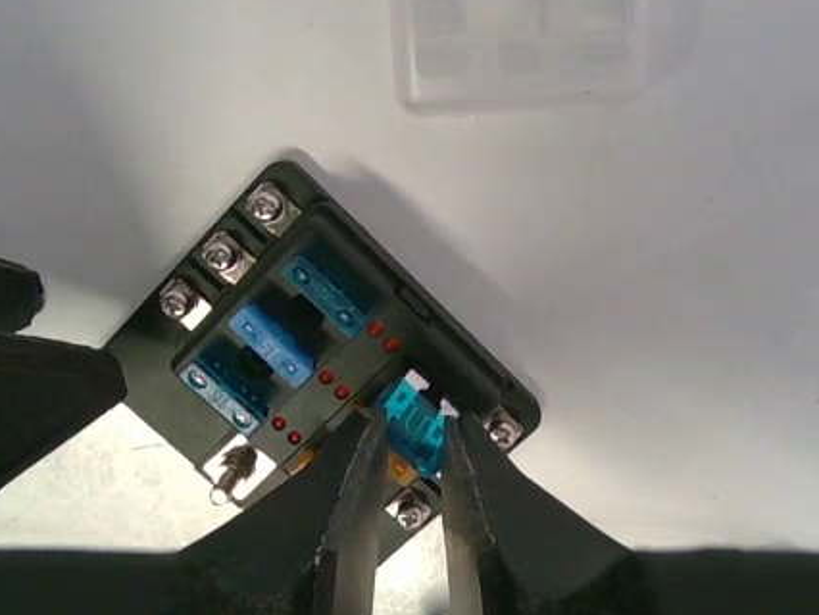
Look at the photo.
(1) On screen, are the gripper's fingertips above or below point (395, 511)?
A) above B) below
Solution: A
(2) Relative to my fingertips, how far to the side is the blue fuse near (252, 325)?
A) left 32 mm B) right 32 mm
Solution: A
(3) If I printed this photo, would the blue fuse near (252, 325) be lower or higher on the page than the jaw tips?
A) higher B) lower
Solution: A
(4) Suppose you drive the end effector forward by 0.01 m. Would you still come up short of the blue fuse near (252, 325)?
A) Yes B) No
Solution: A
